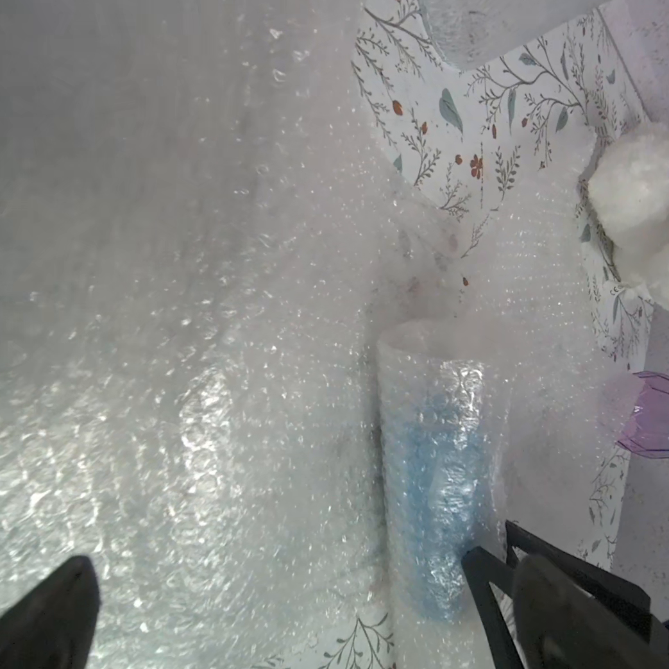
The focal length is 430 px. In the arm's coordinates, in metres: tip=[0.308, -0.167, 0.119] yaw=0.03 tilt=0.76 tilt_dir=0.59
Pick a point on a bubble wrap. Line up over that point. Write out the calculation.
Bubble wrap: pixel (441, 392)
Going straight down, the gripper lands at: (150, 444)
Offset right in the picture ≈ 0.126 m
Offset up in the picture ≈ 0.011 m
Picture right, in the arm's axes = (cos(yaw), sin(yaw)) = (cos(0.03), sin(0.03)) = (1.000, 0.030)
Picture up, in the arm's axes = (-sin(yaw), cos(yaw)) = (-0.030, 1.000)
Move = offset right * picture right + offset up * picture up = 0.126 * (1.000, 0.030) + 0.011 * (-0.030, 1.000) = (0.126, 0.015) m
New position = tip + move = (0.308, -0.167) + (0.126, 0.015) = (0.434, -0.152) m
Distance to move = sqrt(0.126^2 + 0.015^2) = 0.127 m
Lined up before the move (within 0.02 m)? 0.127 >= 0.02, so no
